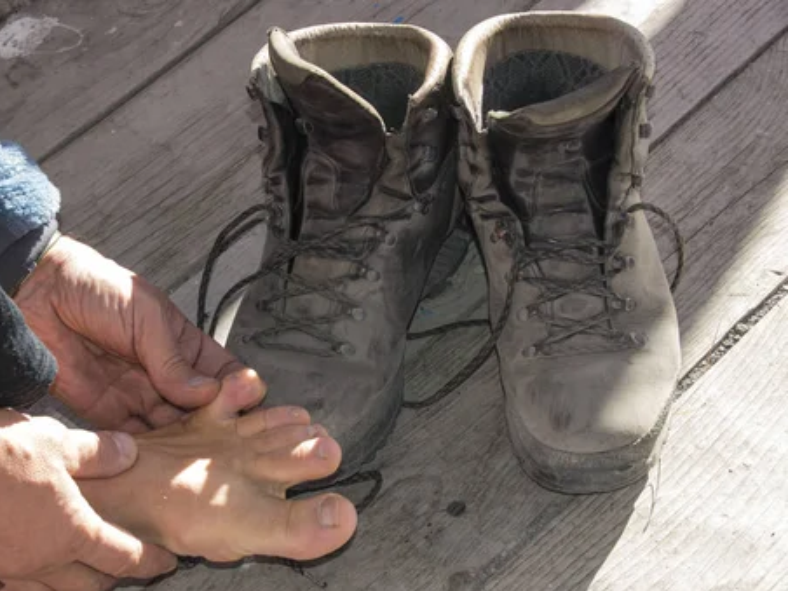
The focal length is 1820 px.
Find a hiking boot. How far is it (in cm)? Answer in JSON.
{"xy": [567, 243], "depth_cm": 114.9}
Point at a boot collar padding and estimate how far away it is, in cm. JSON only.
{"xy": [544, 37], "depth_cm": 115.6}
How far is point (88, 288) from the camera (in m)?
1.154
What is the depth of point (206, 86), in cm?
139.4
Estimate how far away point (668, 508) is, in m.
1.110
